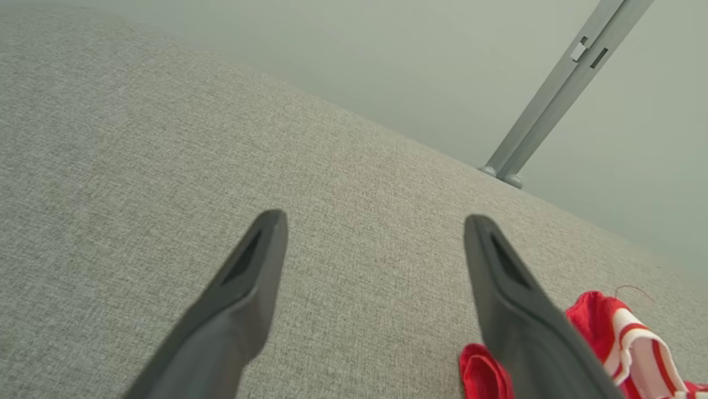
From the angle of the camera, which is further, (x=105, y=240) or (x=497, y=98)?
(x=497, y=98)

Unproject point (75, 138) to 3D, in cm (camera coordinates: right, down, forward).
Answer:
(-14.8, -3.2, 23.8)

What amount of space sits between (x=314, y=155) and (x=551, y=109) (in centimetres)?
53.0

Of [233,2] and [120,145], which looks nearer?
[120,145]

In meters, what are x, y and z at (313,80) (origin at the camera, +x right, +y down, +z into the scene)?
(-0.061, -0.182, 0.693)

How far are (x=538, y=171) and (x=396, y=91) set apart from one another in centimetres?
29.5

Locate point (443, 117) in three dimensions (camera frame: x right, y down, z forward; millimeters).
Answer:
(144, -131, 717)

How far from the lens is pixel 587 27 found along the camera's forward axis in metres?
0.64

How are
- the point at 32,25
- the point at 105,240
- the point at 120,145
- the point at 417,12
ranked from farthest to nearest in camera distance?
the point at 417,12 → the point at 32,25 → the point at 120,145 → the point at 105,240

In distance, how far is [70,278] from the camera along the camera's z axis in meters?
0.18

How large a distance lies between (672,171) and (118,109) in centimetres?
83.1

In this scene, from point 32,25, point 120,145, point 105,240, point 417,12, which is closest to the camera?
point 105,240

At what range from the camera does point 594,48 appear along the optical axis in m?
0.66

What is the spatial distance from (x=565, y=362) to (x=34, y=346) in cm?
17.2

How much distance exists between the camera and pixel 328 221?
0.875 ft

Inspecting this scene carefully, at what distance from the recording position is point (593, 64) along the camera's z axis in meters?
0.67

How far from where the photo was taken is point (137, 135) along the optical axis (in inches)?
10.22

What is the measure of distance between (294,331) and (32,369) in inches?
3.86

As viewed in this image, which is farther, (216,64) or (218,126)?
(216,64)

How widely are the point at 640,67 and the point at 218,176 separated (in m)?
0.68

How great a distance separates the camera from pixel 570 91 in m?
0.69

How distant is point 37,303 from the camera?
6.56 inches

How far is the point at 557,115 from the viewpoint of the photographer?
71.1 centimetres
